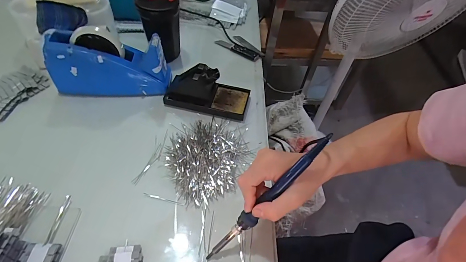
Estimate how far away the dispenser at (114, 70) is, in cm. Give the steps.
Edges: (43, 62), (170, 68)
Actual span across the view: about 24.1 cm
Span in pixels = sqrt((170 - 43)^2 + (68 - 62)^2) = 127 px
Focal length: about 270 px
Distance from the camera = focal length * actual span / span in pixels = 270 * 24.1 / 127 = 51.2 cm
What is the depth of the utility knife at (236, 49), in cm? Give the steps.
Edges: (218, 40), (258, 59)
Actual span across the view: about 10.8 cm
Span in pixels = sqrt((258 - 218)^2 + (59 - 40)^2) = 44 px
Distance from the camera = focal length * actual span / span in pixels = 270 * 10.8 / 44 = 66.3 cm
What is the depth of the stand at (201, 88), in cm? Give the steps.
Edges: (171, 82), (248, 100)
Actual span across the view: about 15.2 cm
Span in pixels = sqrt((248 - 171)^2 + (100 - 82)^2) = 79 px
Distance from the camera = focal length * actual span / span in pixels = 270 * 15.2 / 79 = 51.9 cm
